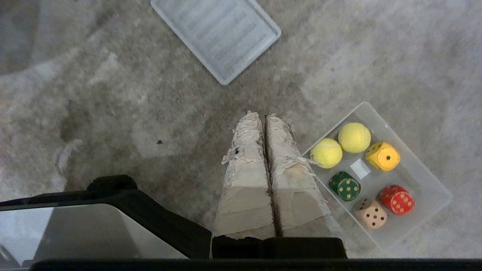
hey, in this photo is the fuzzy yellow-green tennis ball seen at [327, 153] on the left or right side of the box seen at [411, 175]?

left

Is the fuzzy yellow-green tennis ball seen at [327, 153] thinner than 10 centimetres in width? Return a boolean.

true

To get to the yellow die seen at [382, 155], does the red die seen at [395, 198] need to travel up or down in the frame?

up

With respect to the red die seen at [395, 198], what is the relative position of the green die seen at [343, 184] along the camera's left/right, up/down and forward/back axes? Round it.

left 11 centimetres, up 3 centimetres, forward 0 centimetres

